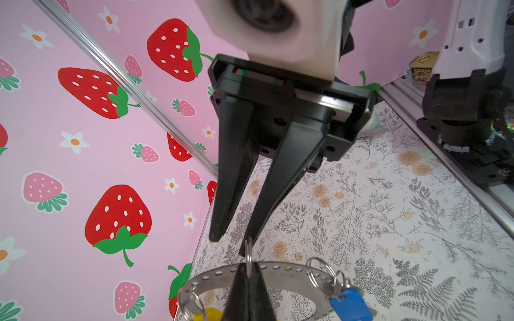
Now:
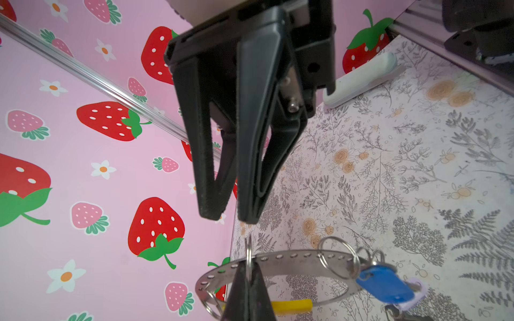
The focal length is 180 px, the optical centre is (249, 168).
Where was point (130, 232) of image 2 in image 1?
[90, 218]
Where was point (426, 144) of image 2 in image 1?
[392, 200]
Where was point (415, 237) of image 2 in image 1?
[371, 278]
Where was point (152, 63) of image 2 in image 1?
[157, 49]
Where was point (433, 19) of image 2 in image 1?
[411, 98]
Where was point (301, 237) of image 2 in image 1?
[271, 258]
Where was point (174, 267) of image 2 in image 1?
[131, 265]
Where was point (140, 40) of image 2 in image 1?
[151, 24]
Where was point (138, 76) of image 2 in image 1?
[138, 56]
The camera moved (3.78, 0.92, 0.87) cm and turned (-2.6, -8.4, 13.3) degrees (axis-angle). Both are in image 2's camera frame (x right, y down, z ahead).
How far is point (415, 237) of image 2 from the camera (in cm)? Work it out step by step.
Same point in image 1: (371, 278)
Lens distortion: small, but non-square pixels can throw off triangulation
Depth ≈ 27.5 cm
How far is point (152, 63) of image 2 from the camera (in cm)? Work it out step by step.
Same point in image 1: (157, 49)
Lens distortion: small, but non-square pixels can throw off triangulation
Depth ≈ 62.2 cm
